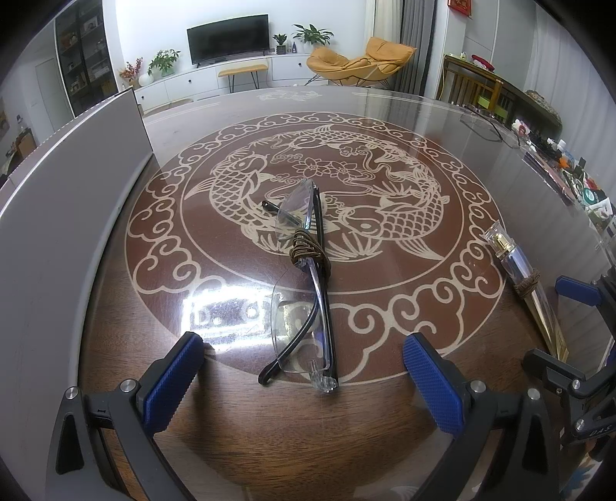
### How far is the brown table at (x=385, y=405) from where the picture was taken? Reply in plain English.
Relative to the camera, the brown table at (x=385, y=405) sits at a depth of 0.095 meters.

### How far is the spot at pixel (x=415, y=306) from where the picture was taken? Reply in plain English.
Relative to the camera, the spot at pixel (x=415, y=306) sits at a depth of 0.124 meters.

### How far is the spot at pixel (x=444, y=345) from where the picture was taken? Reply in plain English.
Relative to the camera, the spot at pixel (x=444, y=345) sits at a depth of 0.110 meters.

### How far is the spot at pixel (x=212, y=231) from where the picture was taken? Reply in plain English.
Relative to the camera, the spot at pixel (x=212, y=231) sits at a depth of 0.158 meters.

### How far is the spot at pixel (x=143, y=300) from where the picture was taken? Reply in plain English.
Relative to the camera, the spot at pixel (x=143, y=300) sits at a depth of 0.126 meters.

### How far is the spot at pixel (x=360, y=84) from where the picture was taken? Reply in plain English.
Relative to the camera, the spot at pixel (x=360, y=84) sits at a depth of 1.416 meters.

